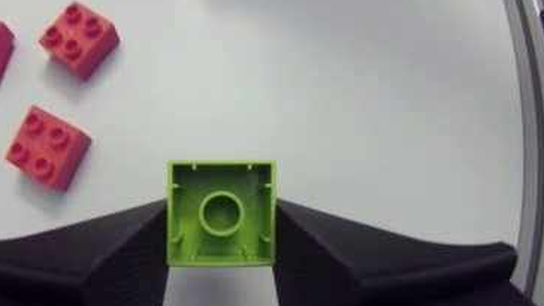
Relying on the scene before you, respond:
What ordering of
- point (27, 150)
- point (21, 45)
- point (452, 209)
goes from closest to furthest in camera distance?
point (27, 150)
point (21, 45)
point (452, 209)

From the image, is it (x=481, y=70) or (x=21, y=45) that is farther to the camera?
(x=481, y=70)

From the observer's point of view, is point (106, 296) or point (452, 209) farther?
point (452, 209)

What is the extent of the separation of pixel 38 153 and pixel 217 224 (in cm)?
9.5

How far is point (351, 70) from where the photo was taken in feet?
0.629

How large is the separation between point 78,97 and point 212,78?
2.90 inches

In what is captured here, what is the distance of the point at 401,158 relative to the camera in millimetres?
187

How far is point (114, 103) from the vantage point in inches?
6.30

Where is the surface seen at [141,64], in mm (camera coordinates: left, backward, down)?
(69, -167, -47)

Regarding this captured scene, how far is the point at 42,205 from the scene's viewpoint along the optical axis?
0.465 ft

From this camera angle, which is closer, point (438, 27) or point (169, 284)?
point (169, 284)

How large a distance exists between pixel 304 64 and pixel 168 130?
83 mm

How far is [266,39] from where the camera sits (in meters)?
0.185

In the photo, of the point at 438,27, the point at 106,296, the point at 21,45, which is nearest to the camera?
the point at 106,296

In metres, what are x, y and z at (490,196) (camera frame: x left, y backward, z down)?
(-0.152, -0.198, 0.033)

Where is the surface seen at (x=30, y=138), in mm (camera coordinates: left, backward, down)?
(112, -130, -4)

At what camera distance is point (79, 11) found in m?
0.144

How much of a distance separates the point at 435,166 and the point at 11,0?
0.292 m

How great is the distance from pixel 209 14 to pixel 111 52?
61mm

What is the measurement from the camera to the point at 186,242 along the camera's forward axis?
0.102m

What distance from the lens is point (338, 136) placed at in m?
0.181

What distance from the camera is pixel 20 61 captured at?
5.96 inches

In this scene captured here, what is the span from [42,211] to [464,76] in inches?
10.86
